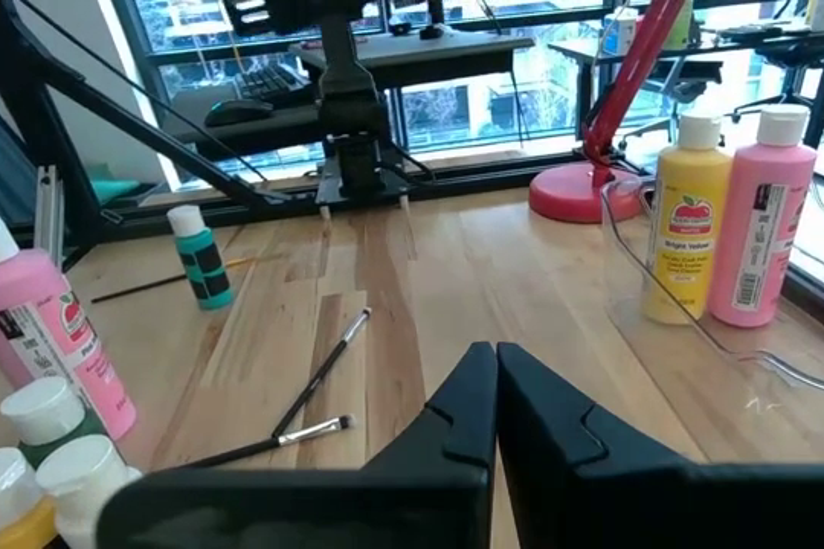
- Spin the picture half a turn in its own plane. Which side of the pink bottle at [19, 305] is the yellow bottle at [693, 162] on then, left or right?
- left
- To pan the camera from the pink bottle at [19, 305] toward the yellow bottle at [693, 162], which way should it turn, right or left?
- right
